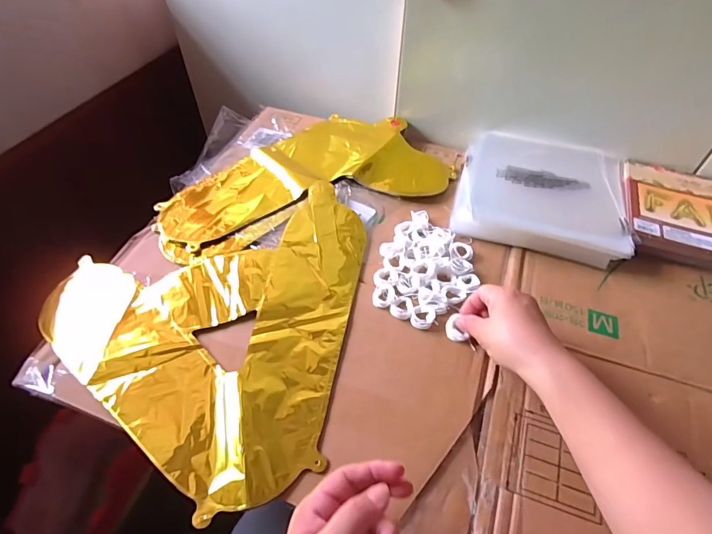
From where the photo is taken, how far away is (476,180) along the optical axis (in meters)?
0.617

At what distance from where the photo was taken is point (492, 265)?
54.9 cm

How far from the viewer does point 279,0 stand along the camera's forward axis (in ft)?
2.339

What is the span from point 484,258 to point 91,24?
894mm

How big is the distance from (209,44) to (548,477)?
900 millimetres

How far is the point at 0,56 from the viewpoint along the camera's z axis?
0.735 m

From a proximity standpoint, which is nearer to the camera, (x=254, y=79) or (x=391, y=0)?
(x=391, y=0)

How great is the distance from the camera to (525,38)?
0.617 metres

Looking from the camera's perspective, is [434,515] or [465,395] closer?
[434,515]

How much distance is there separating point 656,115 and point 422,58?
0.353 meters

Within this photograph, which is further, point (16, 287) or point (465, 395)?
point (16, 287)

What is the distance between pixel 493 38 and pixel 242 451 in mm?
634

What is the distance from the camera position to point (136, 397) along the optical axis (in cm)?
43.0

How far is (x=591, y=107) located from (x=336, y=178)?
0.404 m

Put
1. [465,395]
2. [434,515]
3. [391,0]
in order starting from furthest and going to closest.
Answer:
[391,0], [465,395], [434,515]

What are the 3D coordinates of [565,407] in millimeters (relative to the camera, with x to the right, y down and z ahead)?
(167, 112, 335)

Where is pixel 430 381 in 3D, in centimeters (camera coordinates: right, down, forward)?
(7.9, 12.0, 44.2)

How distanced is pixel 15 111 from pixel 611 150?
3.433ft

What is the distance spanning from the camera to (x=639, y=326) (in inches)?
19.29

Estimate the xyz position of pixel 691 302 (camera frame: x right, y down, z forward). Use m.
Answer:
(0.412, 0.044, 0.519)

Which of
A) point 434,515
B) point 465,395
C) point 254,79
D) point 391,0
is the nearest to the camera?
point 434,515

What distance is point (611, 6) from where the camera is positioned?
581 millimetres

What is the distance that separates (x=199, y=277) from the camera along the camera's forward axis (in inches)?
20.37
